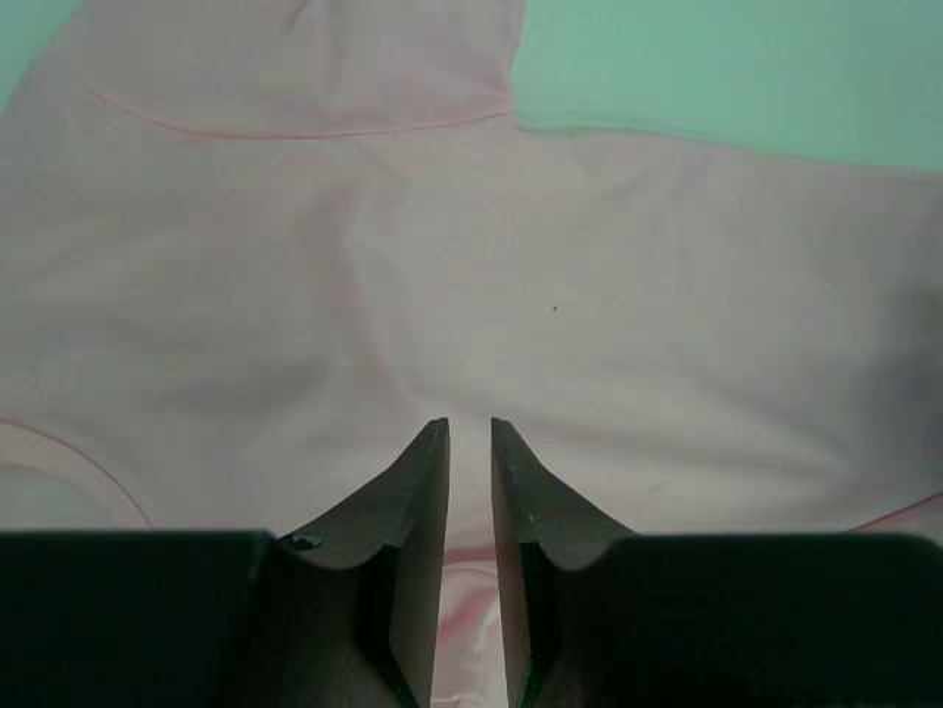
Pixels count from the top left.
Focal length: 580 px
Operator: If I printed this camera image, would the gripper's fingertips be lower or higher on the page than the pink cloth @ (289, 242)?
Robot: lower
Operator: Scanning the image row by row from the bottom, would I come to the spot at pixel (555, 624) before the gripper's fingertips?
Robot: yes
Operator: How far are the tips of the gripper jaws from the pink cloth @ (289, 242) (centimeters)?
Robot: 13.0
